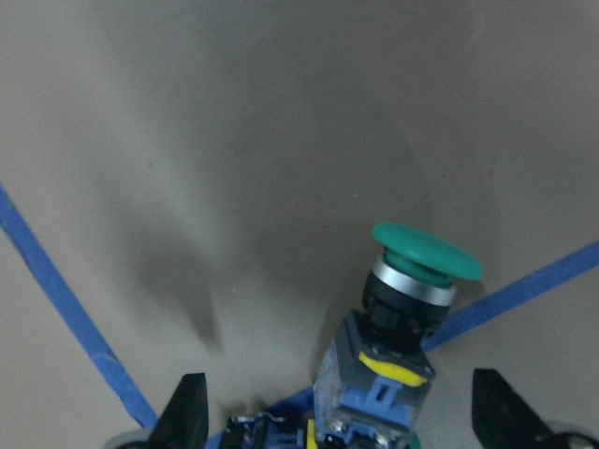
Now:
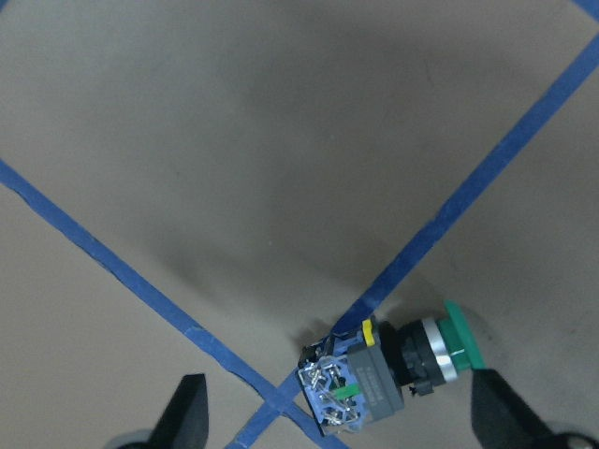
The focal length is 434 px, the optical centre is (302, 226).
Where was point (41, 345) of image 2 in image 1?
out of view
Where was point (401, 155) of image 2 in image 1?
hidden
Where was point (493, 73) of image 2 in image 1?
[556, 199]
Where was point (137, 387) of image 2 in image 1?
[10, 398]
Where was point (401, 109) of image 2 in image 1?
[444, 199]
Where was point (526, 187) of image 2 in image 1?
[535, 332]
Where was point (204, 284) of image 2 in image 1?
[136, 310]
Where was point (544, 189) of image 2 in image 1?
[552, 340]
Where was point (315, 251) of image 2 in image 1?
[284, 319]
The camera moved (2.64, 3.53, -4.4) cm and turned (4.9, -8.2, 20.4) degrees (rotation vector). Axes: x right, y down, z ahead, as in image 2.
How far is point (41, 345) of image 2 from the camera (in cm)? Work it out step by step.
Match in image 1: out of view, so can't triangulate
Estimated depth ≈ 23.0 cm
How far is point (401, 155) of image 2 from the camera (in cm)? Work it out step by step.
Match in image 1: hidden, so can't triangulate
Estimated depth ≈ 20.6 cm
